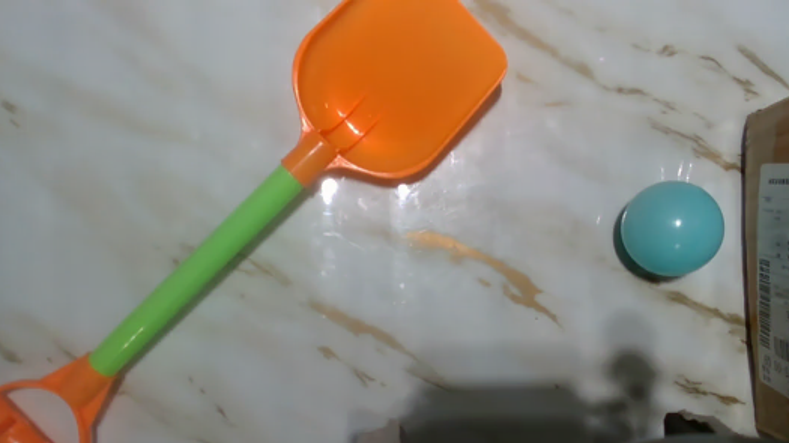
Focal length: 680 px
**To grasp the teal-blue ball near x=674, y=224, what opening width is needed? Reply in plain English.**
Around 5.4 cm, I'd say.

**Tell me the distance between the camera and the teal-blue ball near x=674, y=224. Reply in plain English.**
38.1 cm or so.

